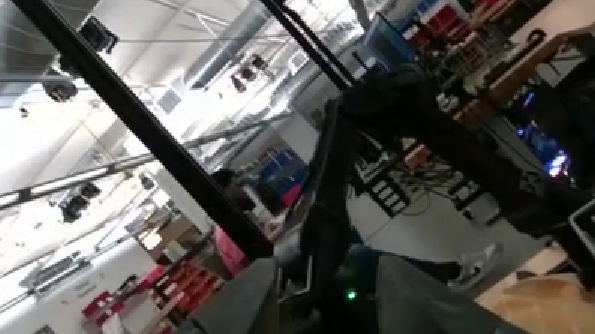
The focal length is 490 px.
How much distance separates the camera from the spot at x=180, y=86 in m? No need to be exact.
Roughly 5.2 meters.
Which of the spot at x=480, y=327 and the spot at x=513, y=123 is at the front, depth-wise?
The spot at x=480, y=327.
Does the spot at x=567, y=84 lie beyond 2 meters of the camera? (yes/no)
Yes.
